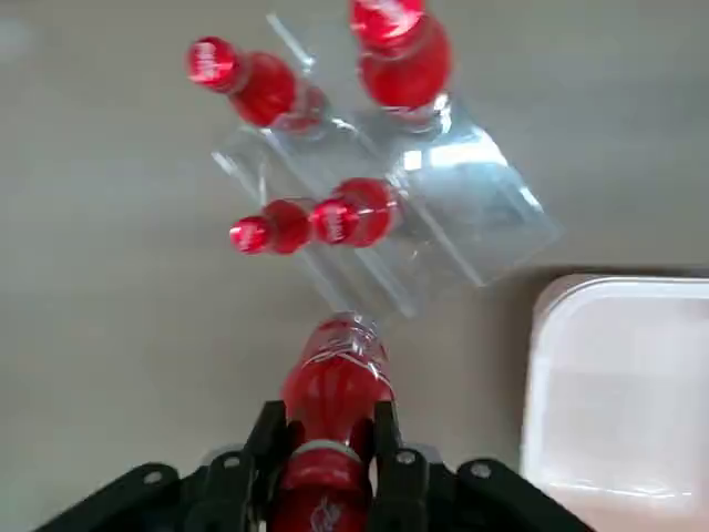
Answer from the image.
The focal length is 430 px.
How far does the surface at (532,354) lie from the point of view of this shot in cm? 36.8 cm.
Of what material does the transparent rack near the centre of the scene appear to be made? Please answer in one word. Plastic
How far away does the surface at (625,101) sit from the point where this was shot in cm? 42.6 cm.
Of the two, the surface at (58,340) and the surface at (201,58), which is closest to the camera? The surface at (201,58).
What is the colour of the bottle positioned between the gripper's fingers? The bottle between the gripper's fingers is red.
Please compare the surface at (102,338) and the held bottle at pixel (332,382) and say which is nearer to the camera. The held bottle at pixel (332,382).
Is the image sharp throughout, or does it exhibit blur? The image is somewhat soft and exhibits noticeable blur.
